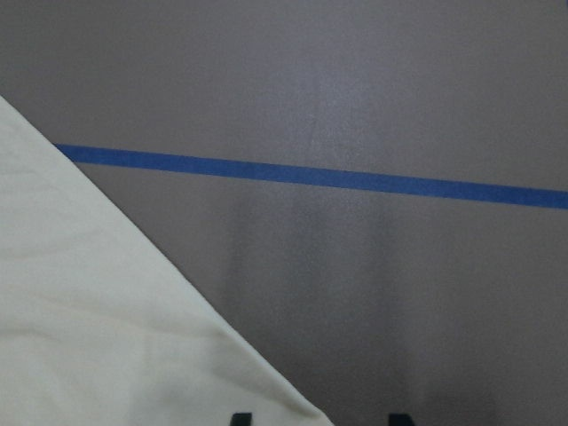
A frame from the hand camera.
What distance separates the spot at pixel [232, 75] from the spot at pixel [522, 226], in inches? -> 6.9in.
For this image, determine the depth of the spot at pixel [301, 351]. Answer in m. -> 0.176m.
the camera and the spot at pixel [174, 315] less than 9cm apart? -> Nope.
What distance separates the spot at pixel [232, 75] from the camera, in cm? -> 24.1cm.
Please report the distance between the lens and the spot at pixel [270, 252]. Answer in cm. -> 19.4cm.
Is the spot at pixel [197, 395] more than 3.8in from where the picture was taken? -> Yep.
